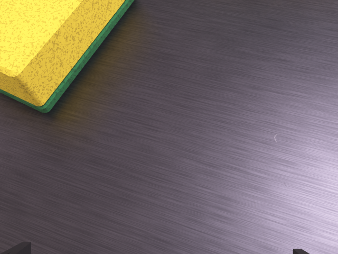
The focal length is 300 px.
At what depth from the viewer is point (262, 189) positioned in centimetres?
13.5

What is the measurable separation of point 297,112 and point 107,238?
0.355ft

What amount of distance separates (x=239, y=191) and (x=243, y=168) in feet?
0.037

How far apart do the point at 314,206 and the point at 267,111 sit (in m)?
0.049

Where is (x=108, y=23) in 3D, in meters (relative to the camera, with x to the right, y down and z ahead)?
(-0.036, -0.062, 0.180)

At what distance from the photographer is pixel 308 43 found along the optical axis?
0.170 m

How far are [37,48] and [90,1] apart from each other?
0.132ft

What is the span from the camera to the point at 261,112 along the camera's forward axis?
0.499 feet

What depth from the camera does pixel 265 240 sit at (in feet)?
0.411

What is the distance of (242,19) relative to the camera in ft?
0.595

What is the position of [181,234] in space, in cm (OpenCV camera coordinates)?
(0.5, 4.6, 12.9)

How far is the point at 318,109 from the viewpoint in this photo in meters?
0.151

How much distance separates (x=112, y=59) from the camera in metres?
0.175

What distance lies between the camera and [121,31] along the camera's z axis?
0.604 ft

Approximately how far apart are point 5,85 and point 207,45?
4.33 inches

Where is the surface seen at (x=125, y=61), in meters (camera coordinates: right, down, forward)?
(-0.025, -0.038, 0.173)

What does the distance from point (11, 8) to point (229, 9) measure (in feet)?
0.400

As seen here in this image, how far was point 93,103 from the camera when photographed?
16.2cm
